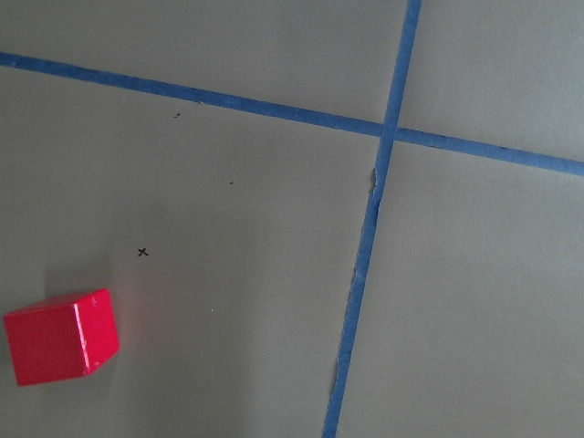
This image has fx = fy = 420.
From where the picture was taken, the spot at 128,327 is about 32.5 cm away.
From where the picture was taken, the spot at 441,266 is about 32.4 cm away.
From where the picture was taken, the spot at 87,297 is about 29.3 cm away.
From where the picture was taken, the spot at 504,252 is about 32.4 cm away.
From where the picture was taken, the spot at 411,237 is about 32.4 cm away.
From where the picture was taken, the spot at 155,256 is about 32.3 cm away.
